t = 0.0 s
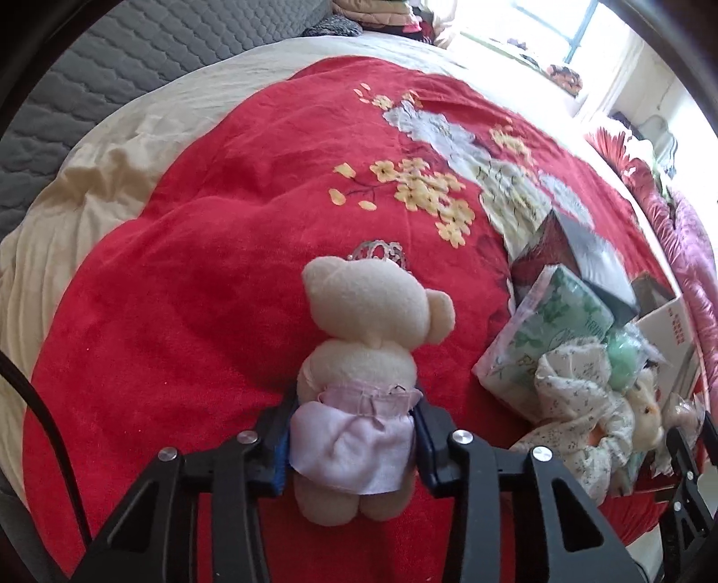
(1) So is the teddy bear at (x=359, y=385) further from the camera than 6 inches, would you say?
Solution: Nope.
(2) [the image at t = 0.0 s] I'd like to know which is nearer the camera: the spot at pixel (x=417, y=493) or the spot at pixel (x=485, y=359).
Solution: The spot at pixel (x=417, y=493).
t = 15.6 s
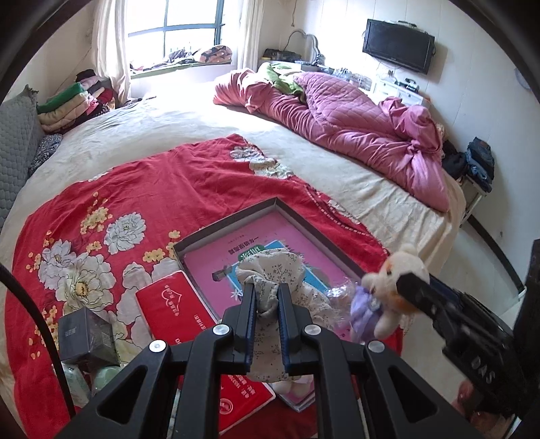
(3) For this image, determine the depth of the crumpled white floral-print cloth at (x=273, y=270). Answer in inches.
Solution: 5.3 inches.
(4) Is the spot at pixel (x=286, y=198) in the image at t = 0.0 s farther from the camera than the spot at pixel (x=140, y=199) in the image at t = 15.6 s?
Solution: Nope.
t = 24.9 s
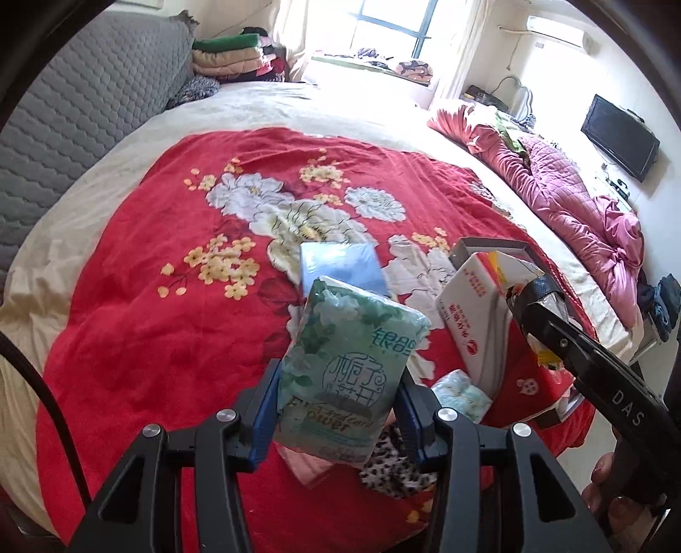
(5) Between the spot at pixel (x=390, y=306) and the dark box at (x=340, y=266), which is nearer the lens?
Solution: The spot at pixel (x=390, y=306).
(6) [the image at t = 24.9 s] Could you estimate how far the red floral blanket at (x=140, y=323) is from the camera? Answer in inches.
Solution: 7.9 inches.
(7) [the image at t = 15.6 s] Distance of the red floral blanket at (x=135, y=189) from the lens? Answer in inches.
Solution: 17.7 inches.
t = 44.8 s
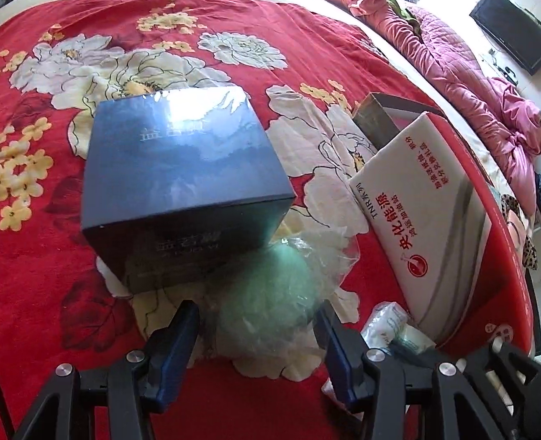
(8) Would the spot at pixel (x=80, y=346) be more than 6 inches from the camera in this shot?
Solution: Nope.
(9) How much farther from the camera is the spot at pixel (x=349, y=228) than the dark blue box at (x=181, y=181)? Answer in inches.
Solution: 3.5 inches.
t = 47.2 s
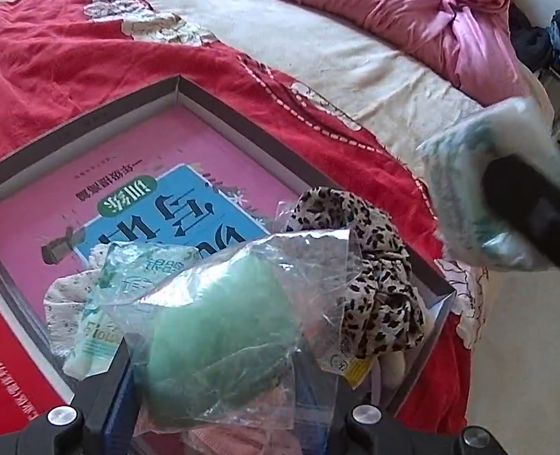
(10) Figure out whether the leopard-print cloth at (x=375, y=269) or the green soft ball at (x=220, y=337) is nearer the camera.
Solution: The green soft ball.
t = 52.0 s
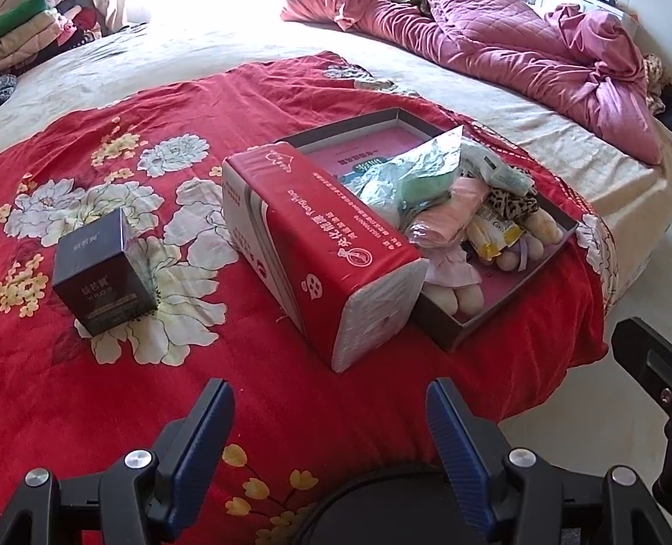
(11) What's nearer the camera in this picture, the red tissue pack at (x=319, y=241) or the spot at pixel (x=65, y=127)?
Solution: The red tissue pack at (x=319, y=241).
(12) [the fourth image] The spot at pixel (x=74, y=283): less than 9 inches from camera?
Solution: Yep.
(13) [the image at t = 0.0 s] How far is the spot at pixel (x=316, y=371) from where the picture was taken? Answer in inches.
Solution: 3.7 inches.
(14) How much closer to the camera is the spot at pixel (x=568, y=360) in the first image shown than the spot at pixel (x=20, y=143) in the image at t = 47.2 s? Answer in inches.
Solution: 6.8 inches.
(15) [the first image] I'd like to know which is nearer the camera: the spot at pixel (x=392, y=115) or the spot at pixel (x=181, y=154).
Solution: The spot at pixel (x=181, y=154).
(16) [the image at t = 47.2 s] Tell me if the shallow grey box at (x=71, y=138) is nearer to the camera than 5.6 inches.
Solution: Nope.
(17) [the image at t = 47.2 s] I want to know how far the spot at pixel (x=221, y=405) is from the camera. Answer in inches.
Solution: 3.3 inches.
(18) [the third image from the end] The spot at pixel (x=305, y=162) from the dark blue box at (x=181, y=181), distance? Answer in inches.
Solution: 4.8 inches.
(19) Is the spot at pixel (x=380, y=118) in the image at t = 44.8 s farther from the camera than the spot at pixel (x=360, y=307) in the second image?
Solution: Yep.
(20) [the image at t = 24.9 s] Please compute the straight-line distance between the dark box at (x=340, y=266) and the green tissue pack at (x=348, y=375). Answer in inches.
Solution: 6.0 inches.
